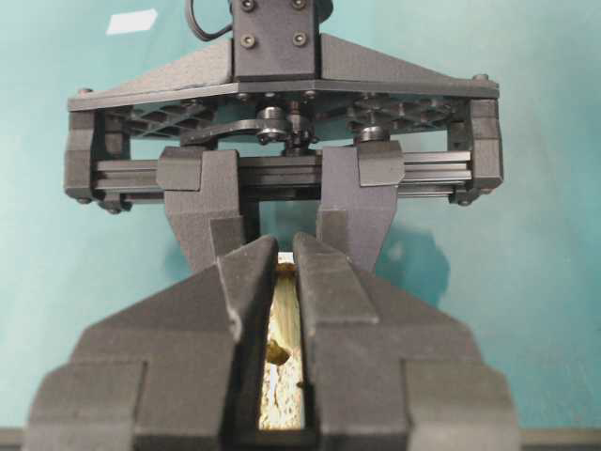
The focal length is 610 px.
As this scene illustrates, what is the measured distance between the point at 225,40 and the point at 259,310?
10.5 cm

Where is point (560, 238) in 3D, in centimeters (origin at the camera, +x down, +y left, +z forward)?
(0.2, -10.8, 25.1)

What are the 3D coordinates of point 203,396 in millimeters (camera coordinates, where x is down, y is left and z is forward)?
(21, 12, 80)

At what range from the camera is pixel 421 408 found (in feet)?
0.255

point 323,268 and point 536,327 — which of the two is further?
point 536,327

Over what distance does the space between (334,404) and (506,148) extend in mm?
229

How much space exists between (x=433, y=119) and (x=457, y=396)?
0.536 ft

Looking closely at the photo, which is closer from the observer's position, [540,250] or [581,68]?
[540,250]

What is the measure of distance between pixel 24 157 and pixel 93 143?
11.4cm

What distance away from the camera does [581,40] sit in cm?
31.4

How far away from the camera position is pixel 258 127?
20.1 centimetres

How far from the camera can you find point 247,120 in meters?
0.201

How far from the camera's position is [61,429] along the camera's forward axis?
7.8 cm

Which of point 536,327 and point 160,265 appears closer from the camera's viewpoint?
point 536,327

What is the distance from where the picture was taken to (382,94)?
0.648 feet

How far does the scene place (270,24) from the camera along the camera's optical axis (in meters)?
0.187

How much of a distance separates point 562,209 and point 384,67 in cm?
11.4

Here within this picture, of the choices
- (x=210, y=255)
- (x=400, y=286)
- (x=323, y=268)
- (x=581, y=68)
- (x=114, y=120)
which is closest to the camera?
(x=323, y=268)

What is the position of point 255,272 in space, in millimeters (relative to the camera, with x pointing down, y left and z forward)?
(8, 8, 121)

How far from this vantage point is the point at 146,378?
0.079 metres

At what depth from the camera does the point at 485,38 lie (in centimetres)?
32.0

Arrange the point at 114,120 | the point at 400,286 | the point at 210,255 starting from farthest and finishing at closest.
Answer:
the point at 400,286 → the point at 114,120 → the point at 210,255
